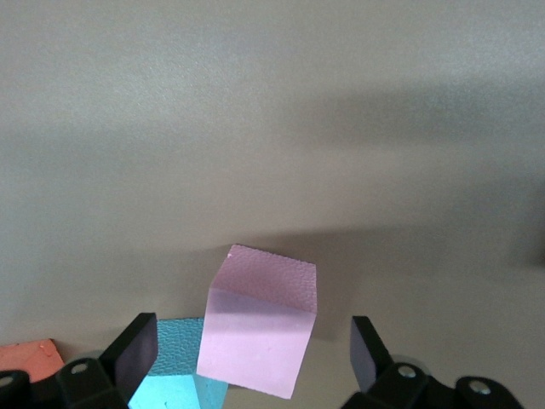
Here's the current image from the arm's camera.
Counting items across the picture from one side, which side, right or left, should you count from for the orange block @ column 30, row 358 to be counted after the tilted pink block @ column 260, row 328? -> Right
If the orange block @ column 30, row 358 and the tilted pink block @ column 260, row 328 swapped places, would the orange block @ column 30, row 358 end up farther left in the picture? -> No
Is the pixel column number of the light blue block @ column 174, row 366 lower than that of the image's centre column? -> Yes
